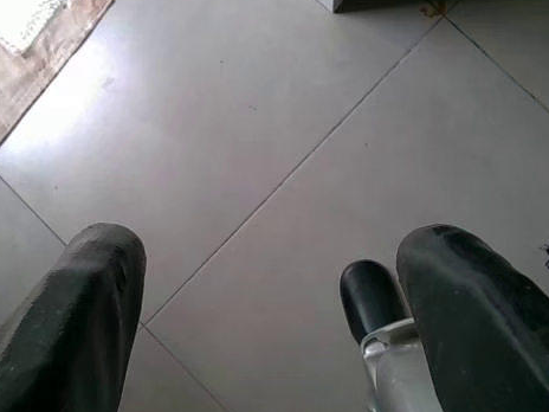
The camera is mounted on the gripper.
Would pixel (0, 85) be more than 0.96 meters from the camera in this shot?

no

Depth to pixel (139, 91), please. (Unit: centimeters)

67.3

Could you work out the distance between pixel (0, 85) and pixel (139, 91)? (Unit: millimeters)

219

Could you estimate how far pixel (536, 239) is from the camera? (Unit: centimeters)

61.9

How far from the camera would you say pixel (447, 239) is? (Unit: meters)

0.089

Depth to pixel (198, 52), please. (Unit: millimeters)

663

